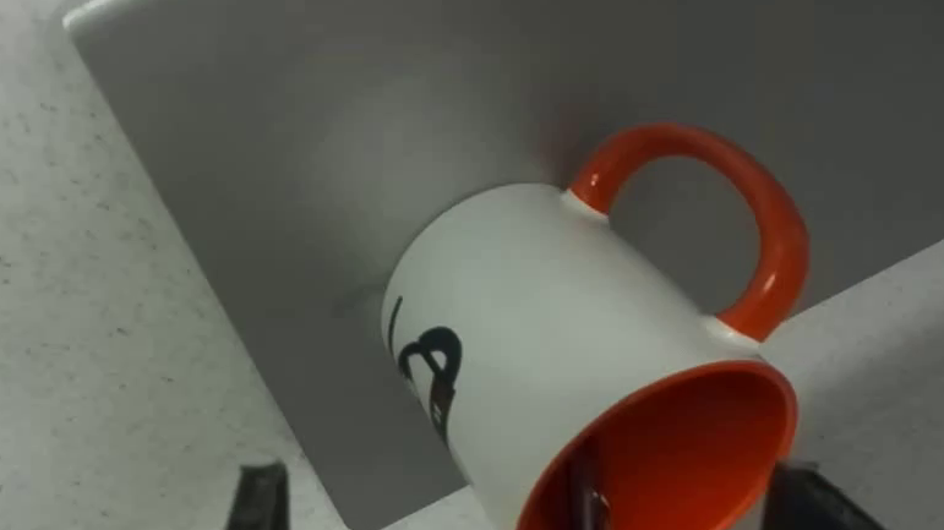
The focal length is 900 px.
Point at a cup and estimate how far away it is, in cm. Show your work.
Location: (558, 351)
Opposite edges: (452, 454), (805, 235)
Size in pixels = √((805 − 452)² + (454 − 235)²) = 415 px
Real size ≈ 11.4 cm
Distance from the camera = focal length × real size / size in pixels = 900 × 11.4 / 415 = 24.7 cm
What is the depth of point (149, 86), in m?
0.233
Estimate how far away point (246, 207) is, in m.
0.263
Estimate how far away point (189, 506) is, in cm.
34.9
